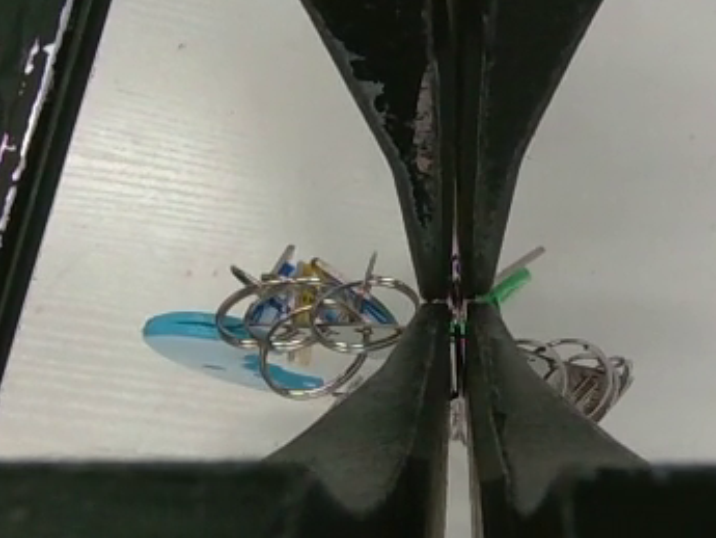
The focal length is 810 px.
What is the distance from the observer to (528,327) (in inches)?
13.35

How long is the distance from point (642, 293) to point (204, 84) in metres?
0.210

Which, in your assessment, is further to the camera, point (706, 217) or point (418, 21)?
point (706, 217)

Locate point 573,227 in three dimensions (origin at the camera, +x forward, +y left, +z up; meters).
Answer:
(0.348, -0.095, 0.018)

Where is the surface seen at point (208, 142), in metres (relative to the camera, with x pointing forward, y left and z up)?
(0.348, 0.062, 0.053)

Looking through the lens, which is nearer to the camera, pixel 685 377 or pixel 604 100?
pixel 685 377

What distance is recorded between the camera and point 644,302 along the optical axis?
34.3cm

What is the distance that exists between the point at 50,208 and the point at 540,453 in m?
0.299

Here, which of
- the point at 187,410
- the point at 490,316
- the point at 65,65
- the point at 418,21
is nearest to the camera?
the point at 418,21

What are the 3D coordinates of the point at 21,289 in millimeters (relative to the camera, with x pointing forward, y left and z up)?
(334, 129, -7)

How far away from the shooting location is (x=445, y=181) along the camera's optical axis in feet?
0.389

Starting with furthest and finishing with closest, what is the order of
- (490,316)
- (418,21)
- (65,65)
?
1. (65,65)
2. (490,316)
3. (418,21)

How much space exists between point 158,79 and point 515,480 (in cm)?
31.4

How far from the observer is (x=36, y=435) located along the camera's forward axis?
1.065 ft

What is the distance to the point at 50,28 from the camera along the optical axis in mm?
353

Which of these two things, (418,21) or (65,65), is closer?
(418,21)

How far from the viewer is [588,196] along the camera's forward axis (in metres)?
0.351

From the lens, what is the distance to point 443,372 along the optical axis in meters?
0.115

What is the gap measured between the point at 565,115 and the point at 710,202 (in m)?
0.078

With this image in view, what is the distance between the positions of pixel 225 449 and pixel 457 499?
3.67 inches

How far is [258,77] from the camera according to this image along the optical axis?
355 mm

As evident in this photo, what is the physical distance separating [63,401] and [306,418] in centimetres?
9.1

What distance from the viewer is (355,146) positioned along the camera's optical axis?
13.81 inches
